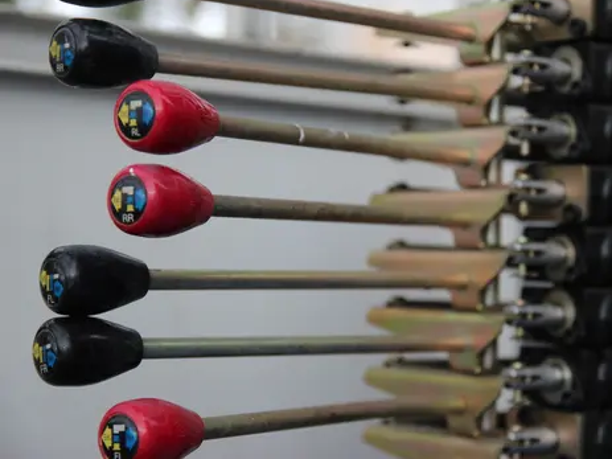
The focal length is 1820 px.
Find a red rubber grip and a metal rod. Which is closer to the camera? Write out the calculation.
Red rubber grip: pixel (157, 201), depth ≈ 92.2 cm
Metal rod: pixel (291, 347), depth ≈ 102.0 cm
Depths: 92.2 < 102.0
Closer to the camera: red rubber grip
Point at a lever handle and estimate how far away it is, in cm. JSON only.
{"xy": [90, 279], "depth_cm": 92.4}
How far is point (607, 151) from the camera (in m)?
1.129
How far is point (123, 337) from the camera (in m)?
0.944
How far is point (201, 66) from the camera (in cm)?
100.0
